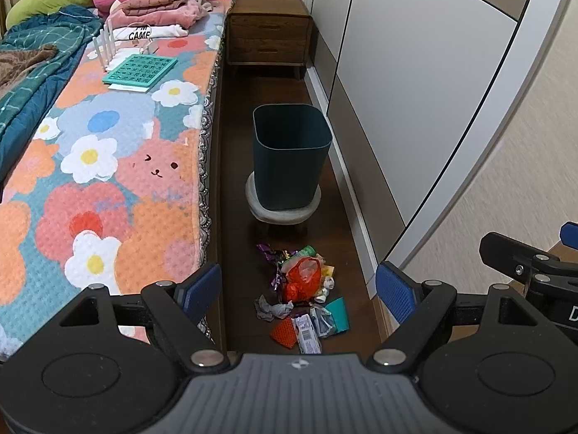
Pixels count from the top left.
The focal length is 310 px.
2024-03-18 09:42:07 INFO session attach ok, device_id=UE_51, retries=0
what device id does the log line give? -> UE_51
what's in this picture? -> a bedroom seen from above a robot gripper, with a colorful flowery bedspread on the left, a dark bin on a small round stool, and a pile of litter on the wooden floor by some pale cabinet doors.
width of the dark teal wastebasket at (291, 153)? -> 8.2 in
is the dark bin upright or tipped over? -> it's standing upright.
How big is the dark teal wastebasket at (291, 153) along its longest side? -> 13.4 in
